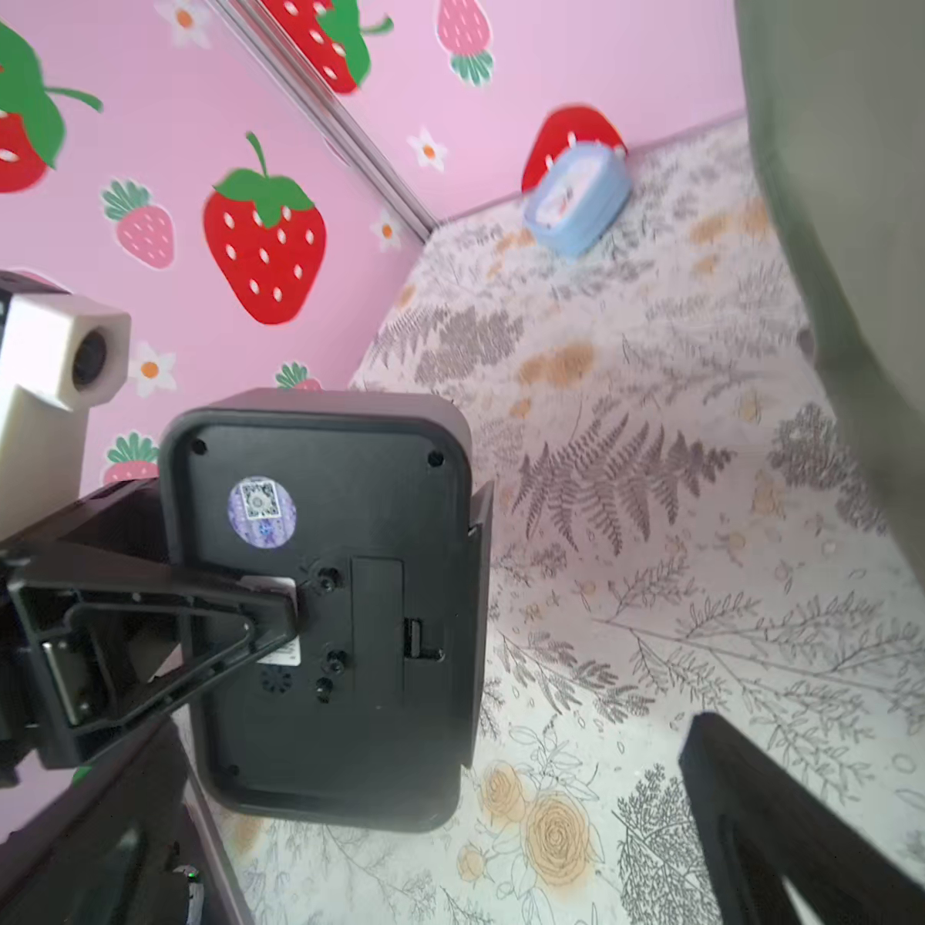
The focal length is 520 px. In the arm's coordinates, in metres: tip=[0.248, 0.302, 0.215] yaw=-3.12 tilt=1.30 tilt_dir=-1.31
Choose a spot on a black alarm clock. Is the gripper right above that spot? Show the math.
Black alarm clock: pixel (368, 498)
Going straight down, the gripper lands at: (778, 875)
Gap right in the image ≈ -0.018 m
Gap up in the image ≈ 0.058 m
Image right, in the arm's axes = (cos(yaw), sin(yaw)) = (cos(-3.12), sin(-3.12)) = (-1.000, -0.022)
Image up, in the arm's axes = (-sin(yaw), cos(yaw)) = (0.022, -1.000)
Move = gap right × image right + gap up × image up = -0.018 × (-1.000, -0.022) + 0.058 × (0.022, -1.000) = (0.019, -0.058) m
Goal = tip + move = (0.248, 0.302) + (0.019, -0.058) = (0.267, 0.244) m
Distance to move = √(0.019² + (-0.058)²) = 0.061 m
Lined up (within 0.02 m)? 0.061 ≥ 0.02, so no
